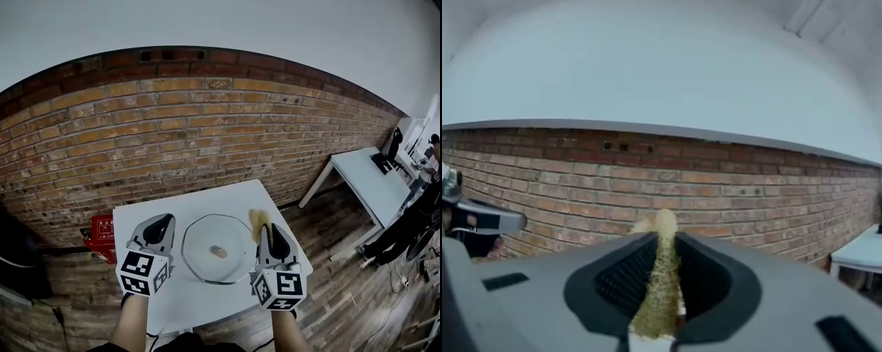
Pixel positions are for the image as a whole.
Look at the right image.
* **the sponge at (659,283) depth:** 10 centimeters
* **distance camera to the surface at (706,100):** 57 centimeters
* **depth to the surface at (755,257):** 7 centimeters
